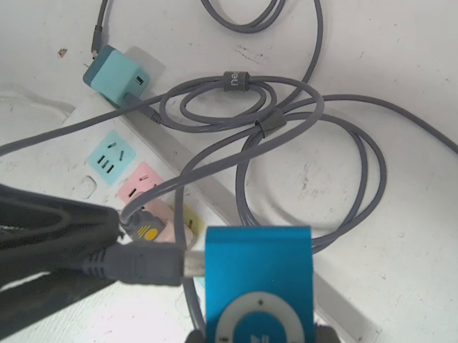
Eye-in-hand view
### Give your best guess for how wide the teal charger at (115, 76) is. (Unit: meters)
0.056 meters

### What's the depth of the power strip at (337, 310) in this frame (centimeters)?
26.4 centimeters

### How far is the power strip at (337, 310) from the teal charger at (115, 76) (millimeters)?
262 millimeters

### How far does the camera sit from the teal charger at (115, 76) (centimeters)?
32.4 centimeters

